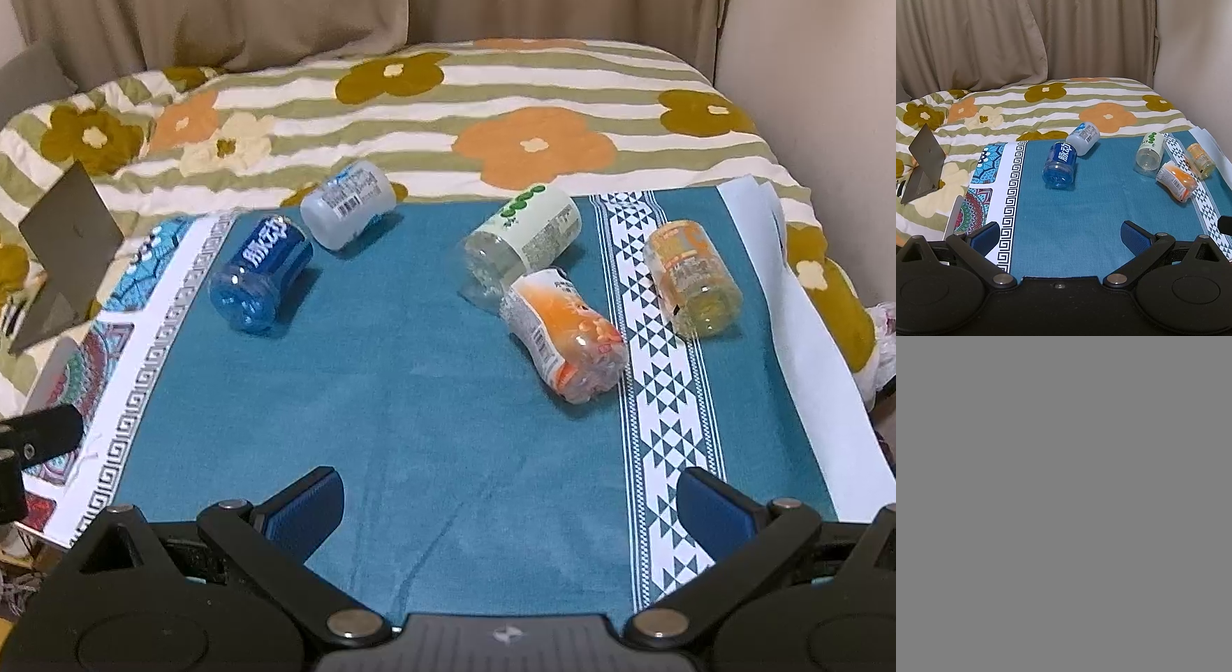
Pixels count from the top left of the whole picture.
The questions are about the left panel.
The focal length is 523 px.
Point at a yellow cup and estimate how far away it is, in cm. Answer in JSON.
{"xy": [692, 279], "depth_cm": 36.4}
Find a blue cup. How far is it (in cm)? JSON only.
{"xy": [262, 275], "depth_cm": 38.3}
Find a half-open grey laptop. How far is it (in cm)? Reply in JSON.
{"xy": [61, 255], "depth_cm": 62.5}
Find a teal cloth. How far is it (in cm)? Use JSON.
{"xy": [393, 394], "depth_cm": 37.5}
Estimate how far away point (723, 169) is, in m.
0.79
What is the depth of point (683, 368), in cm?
38.1
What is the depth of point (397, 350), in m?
0.40
